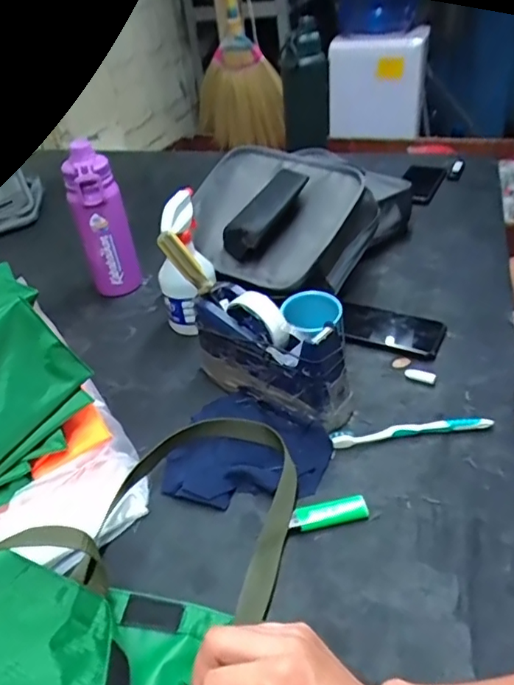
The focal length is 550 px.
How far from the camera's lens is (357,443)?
593 millimetres

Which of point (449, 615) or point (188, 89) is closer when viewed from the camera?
point (449, 615)

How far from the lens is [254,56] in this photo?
1.861 meters

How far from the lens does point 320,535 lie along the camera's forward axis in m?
0.514

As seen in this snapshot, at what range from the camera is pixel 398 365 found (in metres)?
0.698

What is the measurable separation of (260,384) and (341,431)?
10.7 centimetres

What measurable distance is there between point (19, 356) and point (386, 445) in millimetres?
393

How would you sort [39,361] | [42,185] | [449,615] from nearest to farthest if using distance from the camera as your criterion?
[449,615]
[39,361]
[42,185]

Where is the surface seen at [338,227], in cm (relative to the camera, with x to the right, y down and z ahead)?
(10.8, -15.2, 72.3)

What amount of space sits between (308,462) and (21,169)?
3.373 feet

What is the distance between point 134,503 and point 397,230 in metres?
0.623

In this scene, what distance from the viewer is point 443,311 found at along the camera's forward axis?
0.768 meters

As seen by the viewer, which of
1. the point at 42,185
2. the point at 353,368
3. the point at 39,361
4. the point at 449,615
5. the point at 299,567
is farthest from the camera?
the point at 42,185

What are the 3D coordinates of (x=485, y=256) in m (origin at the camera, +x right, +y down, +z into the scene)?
(0.385, -0.144, 0.917)

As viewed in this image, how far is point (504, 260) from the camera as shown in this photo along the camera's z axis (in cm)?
94.5

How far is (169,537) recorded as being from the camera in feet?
1.737

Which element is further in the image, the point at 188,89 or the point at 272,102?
the point at 188,89

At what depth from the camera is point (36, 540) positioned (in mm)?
439

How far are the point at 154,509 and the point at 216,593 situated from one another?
0.383ft

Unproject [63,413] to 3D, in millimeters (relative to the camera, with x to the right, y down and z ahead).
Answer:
(-203, 75, 574)

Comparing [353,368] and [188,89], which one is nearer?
[353,368]

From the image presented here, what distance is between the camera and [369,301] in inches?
32.72

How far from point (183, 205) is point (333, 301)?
0.756 feet
